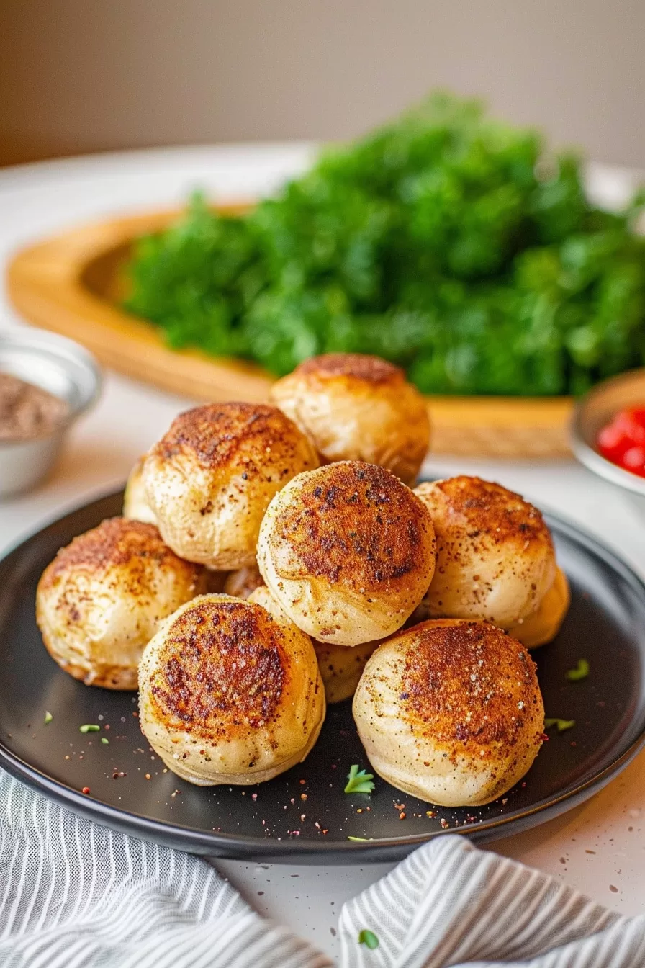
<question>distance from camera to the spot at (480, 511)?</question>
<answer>I'd estimate 0.488m.</answer>
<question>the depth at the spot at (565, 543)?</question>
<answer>0.565m or so.</answer>
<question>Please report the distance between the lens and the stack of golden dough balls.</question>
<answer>0.443m.</answer>
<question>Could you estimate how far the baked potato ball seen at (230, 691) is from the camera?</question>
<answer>I'd estimate 0.440m.</answer>
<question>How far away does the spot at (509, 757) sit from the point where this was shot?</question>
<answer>About 0.436m.</answer>
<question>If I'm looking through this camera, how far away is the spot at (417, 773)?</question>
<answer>I'd say 0.438m.</answer>
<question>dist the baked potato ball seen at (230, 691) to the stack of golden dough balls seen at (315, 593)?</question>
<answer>That's roughly 0.036m.</answer>
